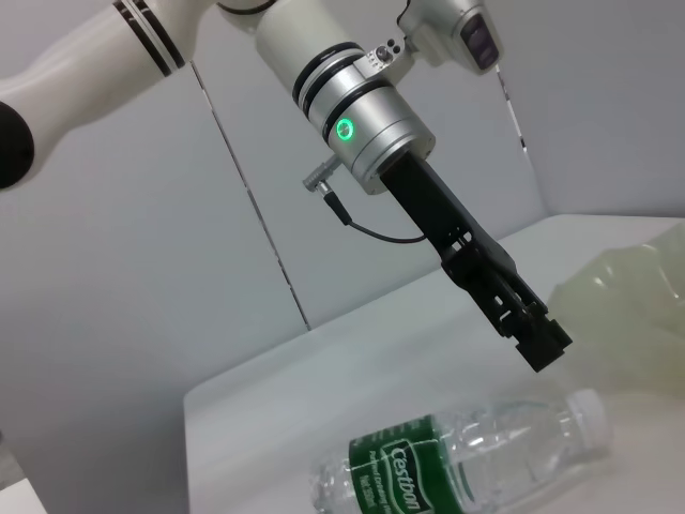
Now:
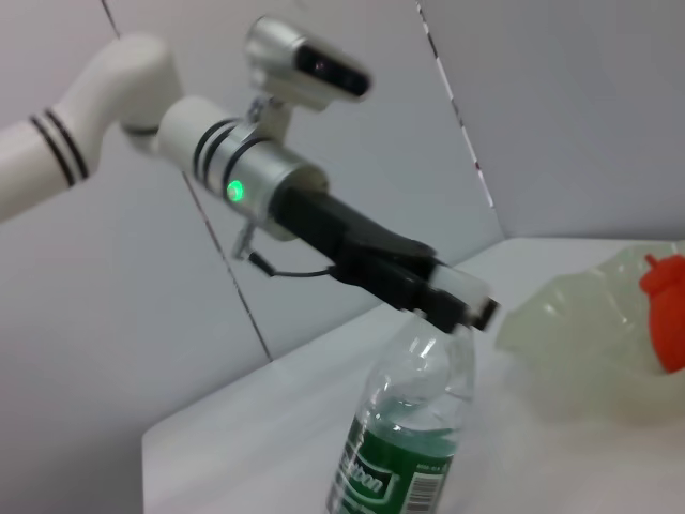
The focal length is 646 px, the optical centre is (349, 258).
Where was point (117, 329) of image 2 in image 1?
[161, 295]
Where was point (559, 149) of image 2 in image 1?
[609, 123]
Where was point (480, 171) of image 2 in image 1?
[524, 148]
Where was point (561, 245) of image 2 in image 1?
[607, 223]
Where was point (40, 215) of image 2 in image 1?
[88, 181]
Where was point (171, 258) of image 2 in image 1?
[214, 227]
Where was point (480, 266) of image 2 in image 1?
[521, 242]
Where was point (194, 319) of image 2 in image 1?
[235, 288]
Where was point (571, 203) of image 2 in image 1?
[619, 180]
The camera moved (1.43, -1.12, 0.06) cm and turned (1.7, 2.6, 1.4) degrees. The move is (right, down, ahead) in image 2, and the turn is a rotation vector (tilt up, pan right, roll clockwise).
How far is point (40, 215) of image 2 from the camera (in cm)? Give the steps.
Same point in image 1: (88, 181)
Lens distortion: small
Without the rotation = (88, 181) rotated by (-1.7, -2.6, -1.4) degrees = (52, 206)
Disparity in x = 52 - 40 = 12 px
Pixels from centre = 52 - 349 = -297 px
Depth = (focal length * move right - pixels from centre * move ahead) / disparity = (646 * 1.43 - (-297) * 0.06) / 12 = (923.78 - (-17.82)) / 12 = 941.6 / 12 = 78.5 cm
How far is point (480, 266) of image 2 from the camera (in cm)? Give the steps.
Same point in image 1: (521, 242)
Lens distortion: small
Without the rotation = (521, 242) rotated by (-1.7, -2.6, -1.4) degrees = (490, 257)
Disparity in x = 490 - 480 = 10 px
Pixels from centre = 490 - 349 = 141 px
Depth = (focal length * move right - pixels from centre * move ahead) / disparity = (646 * 1.43 - 141 * 0.06) / 10 = (923.78 - 8.46) / 10 = 915.32 / 10 = 91.5 cm
